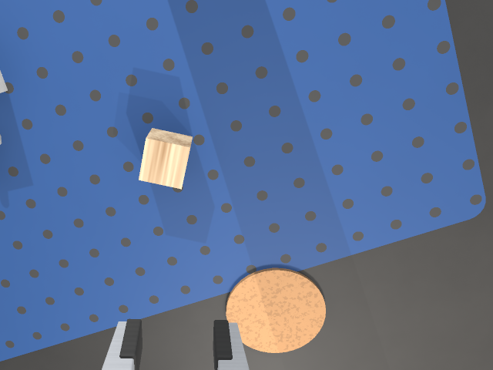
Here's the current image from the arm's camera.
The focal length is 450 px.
### What's the lateral misalignment of the coaster near [276, 310] relative to the jaws? I need it in inches. Use signs: + is left.
-3.4

### I'm trying to aim at the block near [165, 158] — tell me the sideways and up/down shift. I need it in inches. Positive means left and up.
0.6, 0.4

### What offset, measured in the gripper's frame, separates the fingertips from the spot at pixel [234, 27]? I need it in inches. Positive means left and up and forward.
-1.4, 4.1, 8.7

### Forward gap along the approach axis between gripper tips and the spot at pixel [250, 214]? I need it in inches.
8.6

### Left or right of the claw is the spot at pixel [485, 52]?
right

